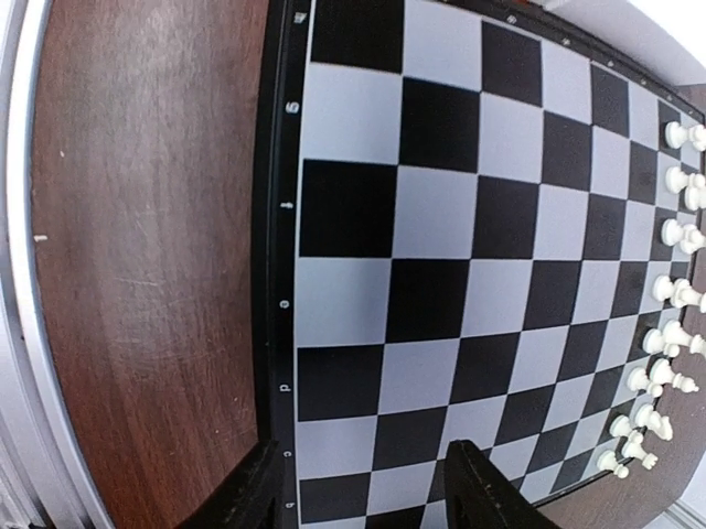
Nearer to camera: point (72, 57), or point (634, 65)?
Of point (72, 57) and point (634, 65), the one in front from the camera's view is point (72, 57).
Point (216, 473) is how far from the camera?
The depth of point (216, 473) is 14.5 cm.
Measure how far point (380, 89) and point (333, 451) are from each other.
As the crow flies, point (380, 89) to point (333, 451) is 13.7 cm.
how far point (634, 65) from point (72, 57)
From point (634, 65) to point (72, 57) it is 26.1 cm.
